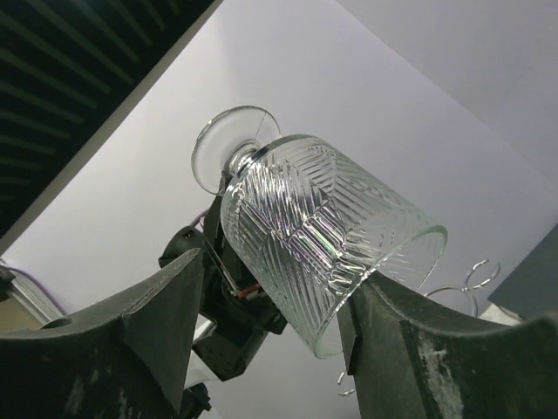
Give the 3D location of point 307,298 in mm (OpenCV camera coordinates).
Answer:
(9, 30, 119)

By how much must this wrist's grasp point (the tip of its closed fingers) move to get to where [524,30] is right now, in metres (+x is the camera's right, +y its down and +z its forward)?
(0.378, -0.298, 0.369)

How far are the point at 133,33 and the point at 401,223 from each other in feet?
8.763

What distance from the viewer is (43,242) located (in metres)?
0.851

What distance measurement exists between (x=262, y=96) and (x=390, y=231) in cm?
75.7

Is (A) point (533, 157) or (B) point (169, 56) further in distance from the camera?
(B) point (169, 56)

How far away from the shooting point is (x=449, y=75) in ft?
2.403

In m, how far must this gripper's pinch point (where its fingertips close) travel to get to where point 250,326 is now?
0.222

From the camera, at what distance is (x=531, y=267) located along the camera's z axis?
0.638 meters

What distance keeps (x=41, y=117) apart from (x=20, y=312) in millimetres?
1841

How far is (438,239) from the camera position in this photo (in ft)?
0.408

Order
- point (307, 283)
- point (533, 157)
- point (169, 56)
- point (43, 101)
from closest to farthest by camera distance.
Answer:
point (307, 283)
point (533, 157)
point (43, 101)
point (169, 56)

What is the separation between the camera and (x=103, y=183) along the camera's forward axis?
83.9 centimetres

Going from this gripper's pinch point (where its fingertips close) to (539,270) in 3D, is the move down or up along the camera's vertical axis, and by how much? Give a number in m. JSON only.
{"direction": "down", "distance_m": 0.087}

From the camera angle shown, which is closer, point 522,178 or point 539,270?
point 539,270

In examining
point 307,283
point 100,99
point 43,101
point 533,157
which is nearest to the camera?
point 307,283

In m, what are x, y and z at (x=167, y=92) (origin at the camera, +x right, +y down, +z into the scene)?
(-0.278, -0.292, 0.828)

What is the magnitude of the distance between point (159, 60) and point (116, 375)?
296.1 cm

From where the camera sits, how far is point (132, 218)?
835 millimetres

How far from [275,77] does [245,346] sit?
0.651 m

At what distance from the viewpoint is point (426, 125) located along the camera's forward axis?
0.789 meters

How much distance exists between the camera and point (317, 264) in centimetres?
11.8

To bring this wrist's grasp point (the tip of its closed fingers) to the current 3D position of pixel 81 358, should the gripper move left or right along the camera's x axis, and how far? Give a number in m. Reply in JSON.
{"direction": "left", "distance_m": 0.027}

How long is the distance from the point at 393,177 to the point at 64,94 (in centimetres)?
229.2

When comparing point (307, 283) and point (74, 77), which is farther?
point (74, 77)

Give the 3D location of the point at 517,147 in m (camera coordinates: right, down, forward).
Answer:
(0.530, -0.146, 0.759)

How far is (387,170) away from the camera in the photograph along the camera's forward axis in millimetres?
796
